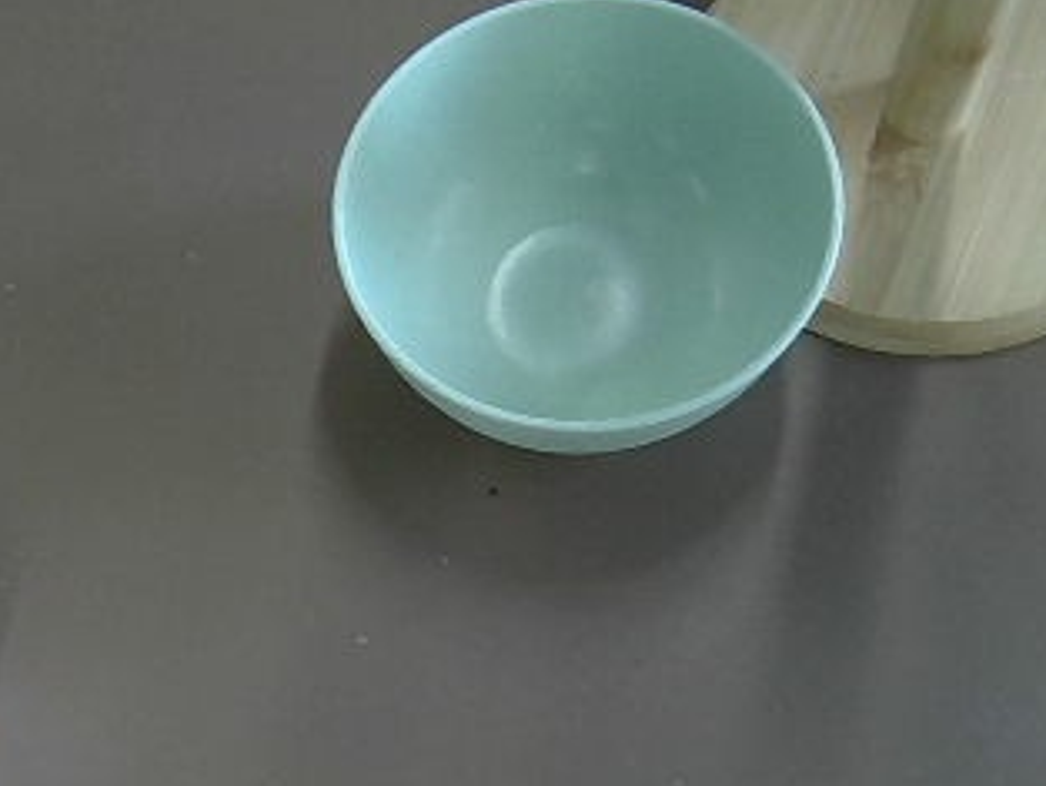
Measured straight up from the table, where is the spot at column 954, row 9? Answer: 6.9 cm
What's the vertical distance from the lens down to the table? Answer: 42.2 cm
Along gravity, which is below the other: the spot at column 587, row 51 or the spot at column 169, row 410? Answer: the spot at column 169, row 410
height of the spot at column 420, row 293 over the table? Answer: 1.9 cm
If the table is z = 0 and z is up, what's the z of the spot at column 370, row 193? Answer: 4.6 cm
